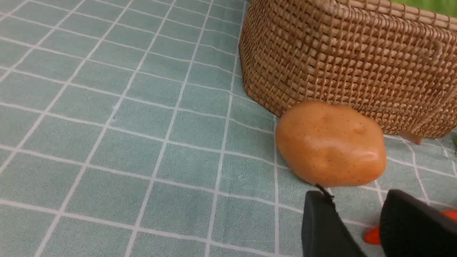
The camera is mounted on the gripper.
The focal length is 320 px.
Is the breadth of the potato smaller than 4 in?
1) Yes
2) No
1
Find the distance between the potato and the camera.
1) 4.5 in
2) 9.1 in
2
